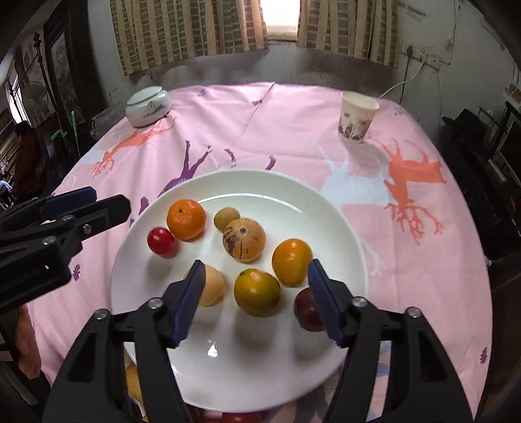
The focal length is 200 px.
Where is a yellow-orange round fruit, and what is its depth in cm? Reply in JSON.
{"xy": [243, 235], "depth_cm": 18.0}
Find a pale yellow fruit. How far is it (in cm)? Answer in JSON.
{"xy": [225, 215], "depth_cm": 20.8}
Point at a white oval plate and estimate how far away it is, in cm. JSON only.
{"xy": [237, 361], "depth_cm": 14.0}
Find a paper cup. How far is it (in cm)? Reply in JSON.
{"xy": [359, 109], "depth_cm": 26.4}
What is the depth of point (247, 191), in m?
0.240
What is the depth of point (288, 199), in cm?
22.8
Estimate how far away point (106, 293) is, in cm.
18.2
